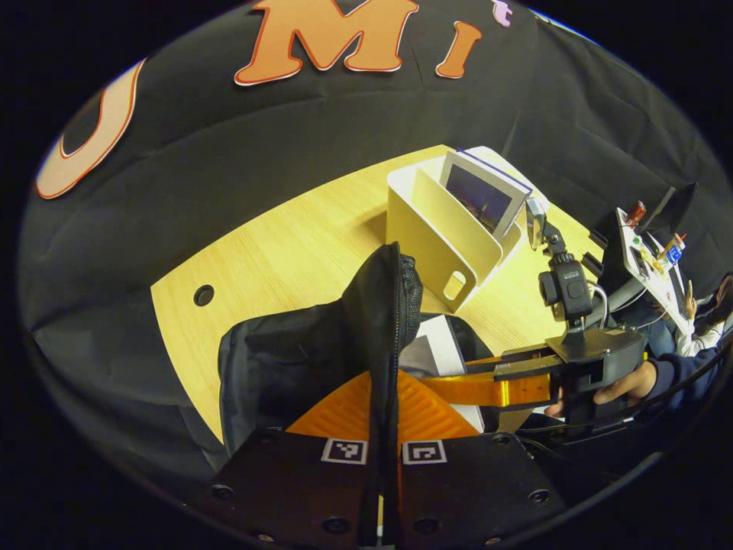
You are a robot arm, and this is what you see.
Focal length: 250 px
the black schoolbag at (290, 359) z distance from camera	34cm.
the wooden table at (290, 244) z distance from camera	52cm.
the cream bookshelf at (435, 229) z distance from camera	34cm.
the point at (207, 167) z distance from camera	36cm.
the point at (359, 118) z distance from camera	48cm.
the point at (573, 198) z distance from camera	87cm.
